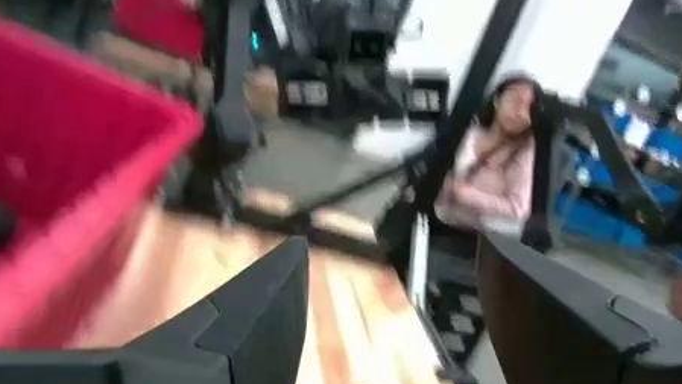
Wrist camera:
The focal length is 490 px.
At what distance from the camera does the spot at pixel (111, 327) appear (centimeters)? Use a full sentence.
From the viewpoint of this photo, the spot at pixel (111, 327) is 49.5 centimeters away.
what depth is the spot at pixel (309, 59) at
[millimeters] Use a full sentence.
In this image, the depth of the spot at pixel (309, 59) is roughly 517 millimeters.
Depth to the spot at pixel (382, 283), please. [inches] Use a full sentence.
The spot at pixel (382, 283) appears at a camera distance of 33.5 inches.
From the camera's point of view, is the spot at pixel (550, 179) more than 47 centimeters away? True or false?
true
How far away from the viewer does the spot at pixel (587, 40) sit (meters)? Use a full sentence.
The range from the camera to the spot at pixel (587, 40) is 4.171 meters.
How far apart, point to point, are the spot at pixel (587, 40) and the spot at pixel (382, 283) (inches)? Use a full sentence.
A straight line from the spot at pixel (587, 40) to the spot at pixel (382, 283) would be 164.9 inches long.
